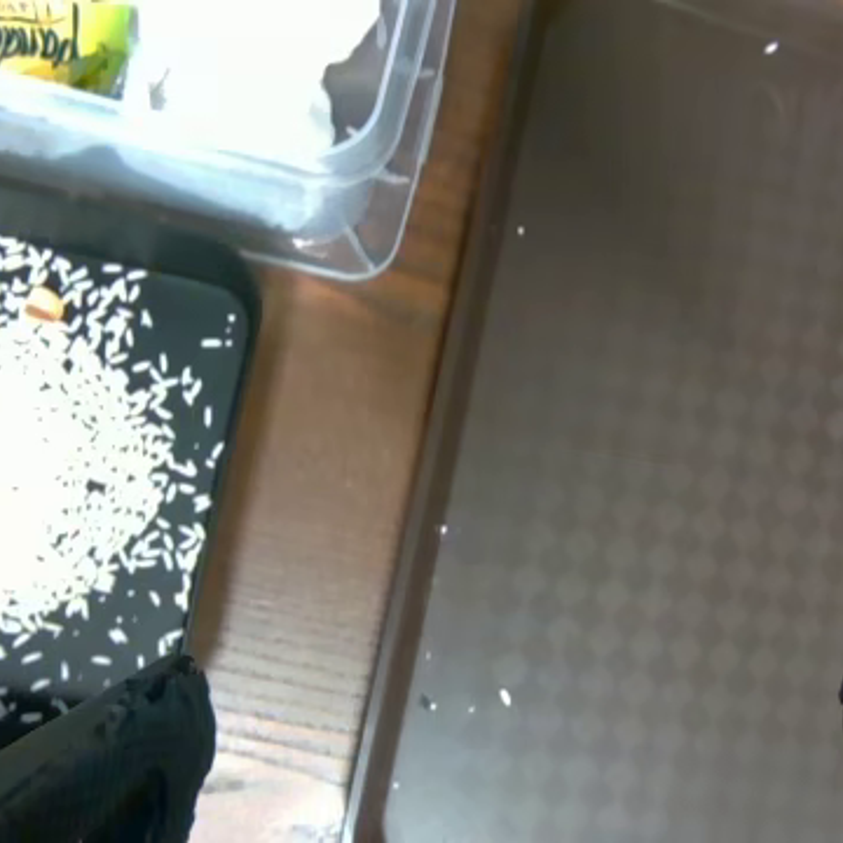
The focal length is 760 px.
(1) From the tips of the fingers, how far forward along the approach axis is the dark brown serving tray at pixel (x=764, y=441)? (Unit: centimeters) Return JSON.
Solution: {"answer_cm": 22.0}
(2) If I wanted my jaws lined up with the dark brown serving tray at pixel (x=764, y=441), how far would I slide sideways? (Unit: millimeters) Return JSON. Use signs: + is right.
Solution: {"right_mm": 104}
